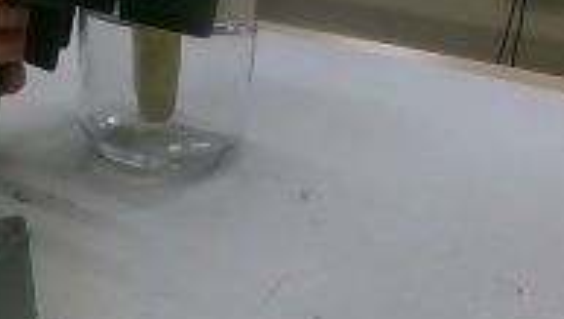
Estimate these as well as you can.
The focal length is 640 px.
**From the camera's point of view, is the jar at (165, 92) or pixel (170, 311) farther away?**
The jar at (165, 92)

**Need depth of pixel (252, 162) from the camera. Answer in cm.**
Approx. 32.7 centimeters

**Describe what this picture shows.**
A clear glass container stands on a pale, marked surface, with dark gripper parts and a yellowish-green finger-like piece at its top and part of a hand at the left edge.

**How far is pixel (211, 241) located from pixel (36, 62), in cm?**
Approx. 10.8 centimeters

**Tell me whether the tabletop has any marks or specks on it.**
Yes, a few dark specks.

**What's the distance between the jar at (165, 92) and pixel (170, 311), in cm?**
Approx. 11.2 centimeters

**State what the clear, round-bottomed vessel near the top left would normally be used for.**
It would normally be used to hold liquids or other contents.

